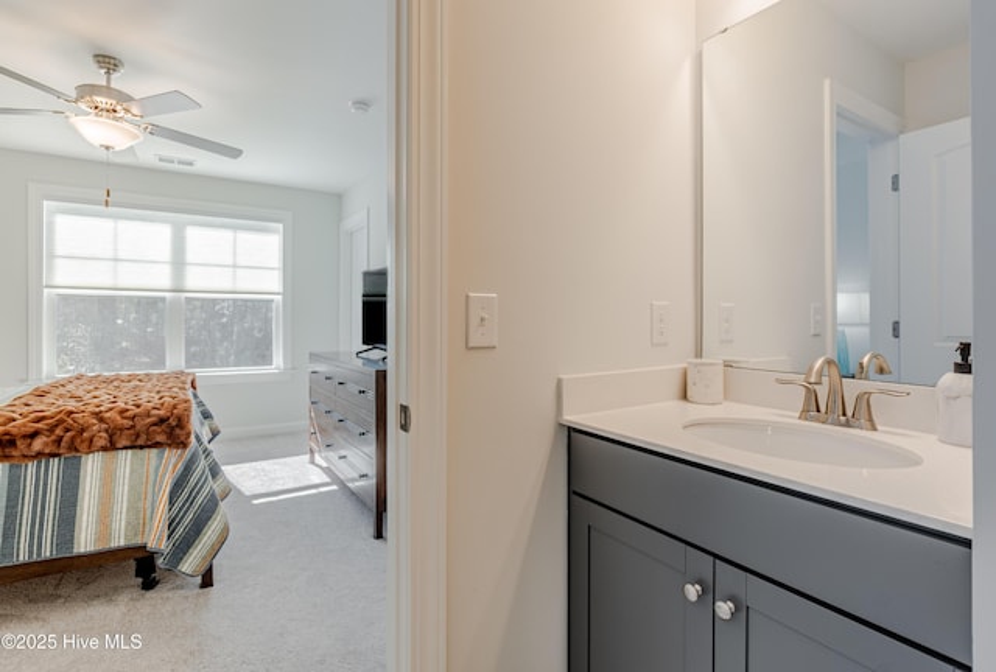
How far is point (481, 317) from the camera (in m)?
1.131
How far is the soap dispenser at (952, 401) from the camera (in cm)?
101.9
